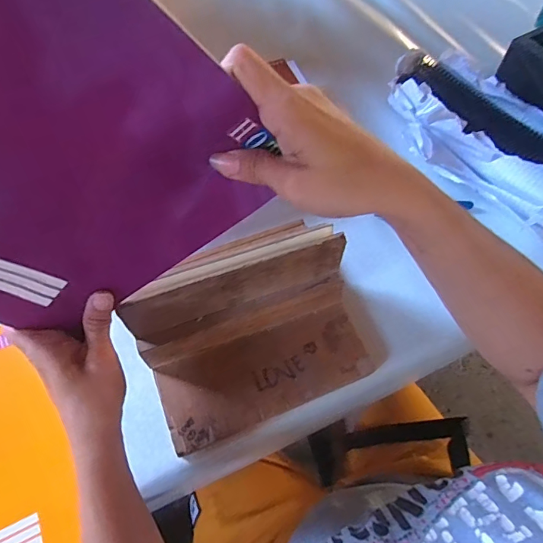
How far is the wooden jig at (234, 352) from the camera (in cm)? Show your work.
Endpoints: (126, 328), (345, 235)
True size ≈ 22.2 cm
Size in pixels = √((345 - 126)² + (328 - 235)²) = 238 px
Focal length ≈ 440 px
Distance from the camera = focal length × true size / size in pixels = 440 × 22.2 / 238 = 41.0 cm
